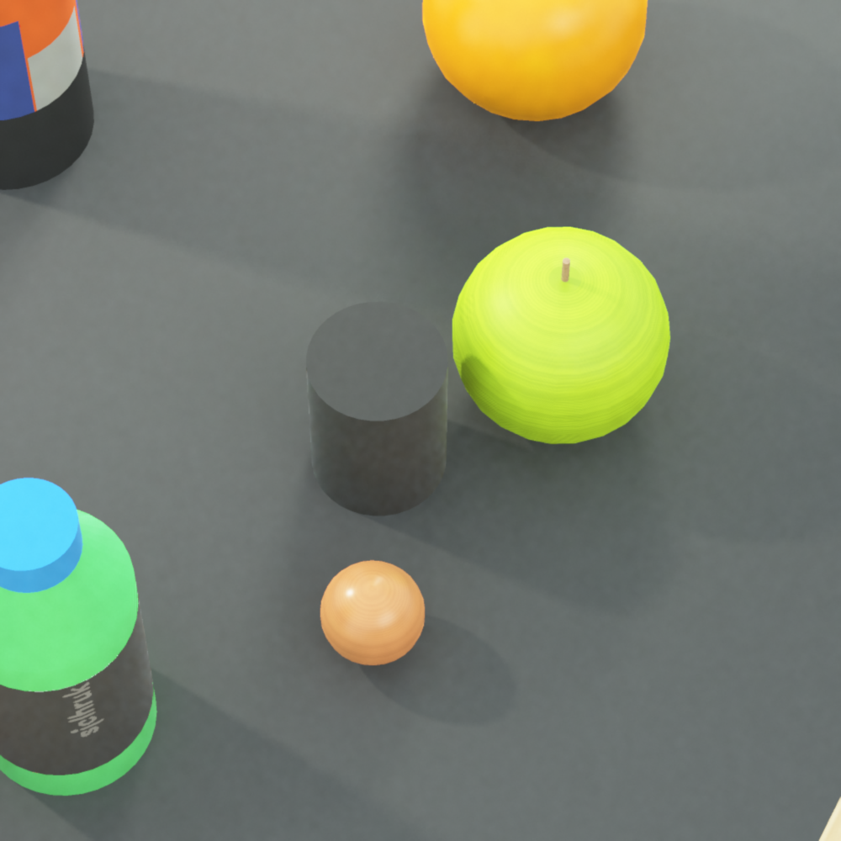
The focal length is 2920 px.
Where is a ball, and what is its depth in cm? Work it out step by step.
Position in the image: (372, 612)
Opposite edges: (320, 613), (424, 613)
Size in the image = 424 - 320 = 104 px
Physical size ≈ 3.3 cm
Distance = focal length * physical size / size in the image = 2920 * 3.3 / 104 = 92.7 cm
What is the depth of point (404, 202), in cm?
102.9
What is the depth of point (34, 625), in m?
0.830
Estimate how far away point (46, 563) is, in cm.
81.4
